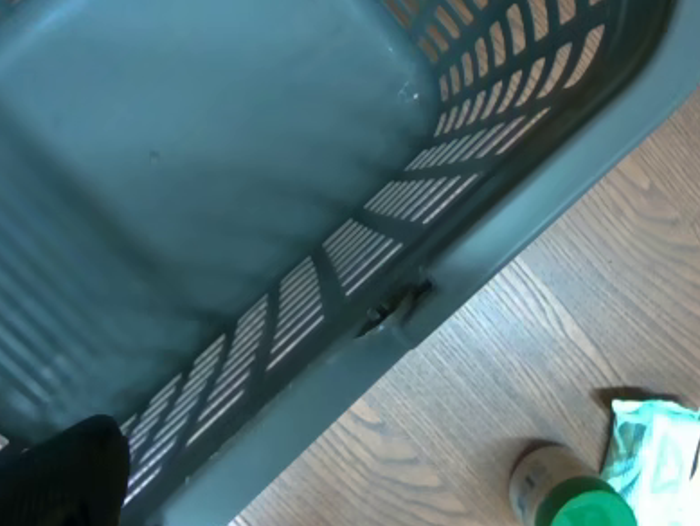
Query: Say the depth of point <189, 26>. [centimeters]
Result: 40.0 cm.
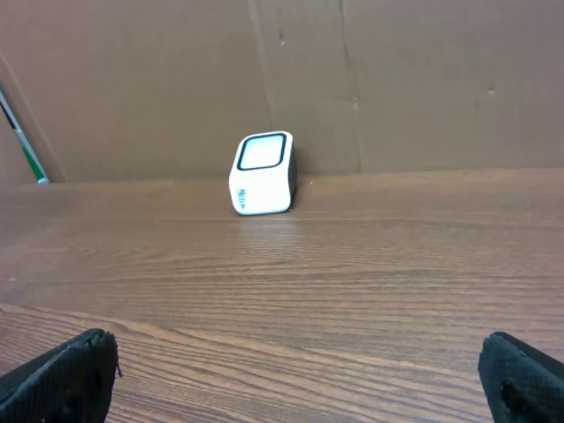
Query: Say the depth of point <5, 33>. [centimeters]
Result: 82.2 cm.
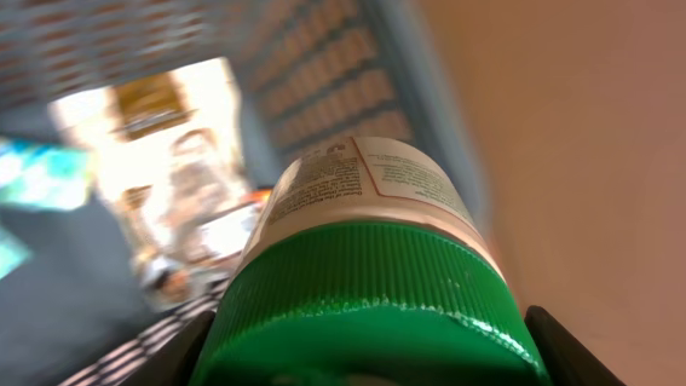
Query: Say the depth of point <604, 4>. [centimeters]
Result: 46.8 cm.
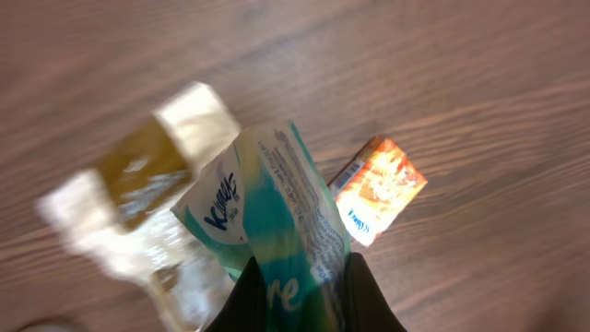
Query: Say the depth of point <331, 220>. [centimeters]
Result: 8.7 cm.
